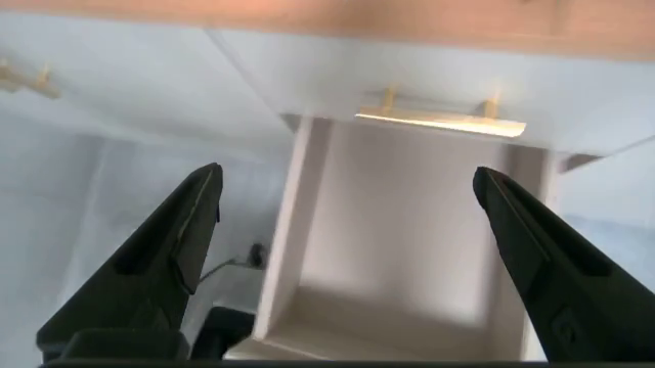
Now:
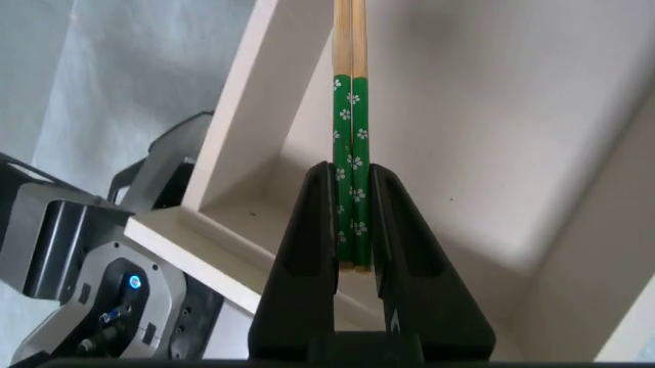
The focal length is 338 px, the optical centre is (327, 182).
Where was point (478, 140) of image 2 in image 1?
[431, 245]
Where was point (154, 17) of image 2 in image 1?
[162, 191]
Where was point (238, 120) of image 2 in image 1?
[281, 273]
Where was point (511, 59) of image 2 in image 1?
[434, 192]
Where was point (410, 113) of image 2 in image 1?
[384, 237]
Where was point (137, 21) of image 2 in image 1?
[148, 196]
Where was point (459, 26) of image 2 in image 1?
[397, 179]
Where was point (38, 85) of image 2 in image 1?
[60, 265]
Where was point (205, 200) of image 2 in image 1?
[267, 331]
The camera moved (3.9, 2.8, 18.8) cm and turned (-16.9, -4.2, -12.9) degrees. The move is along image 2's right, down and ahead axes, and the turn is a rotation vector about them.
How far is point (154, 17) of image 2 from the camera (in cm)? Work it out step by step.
Match in image 1: (162, 191)
Lens distortion: small
With the camera's turn undone = (162, 191) rotated by (16.9, 4.2, 12.9) degrees = (198, 55)
Shift in x = 198 - 154 = 44 px
Pixels from centre = 198 - 327 = -129 px
Depth = (focal length · move right - pixels from centre · move ahead) / shift = (338 · 3.9 - (-129) · 18.8) / 44 = (1318.2 - (-2425.2)) / 44 = 3743.4 / 44 = 85.1 cm
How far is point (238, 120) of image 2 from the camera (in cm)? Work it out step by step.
Match in image 1: (281, 273)
Lens distortion: small
With the camera's turn undone = (281, 273) rotated by (16.9, 4.2, 12.9) degrees = (300, 162)
Shift in x = 300 - 238 = 62 px
Pixels from centre = 300 - 327 = -27 px
Depth = (focal length · move right - pixels from centre · move ahead) / shift = (338 · 3.9 - (-27) · 18.8) / 62 = (1318.2 - (-507.6)) / 62 = 1825.8 / 62 = 29.4 cm
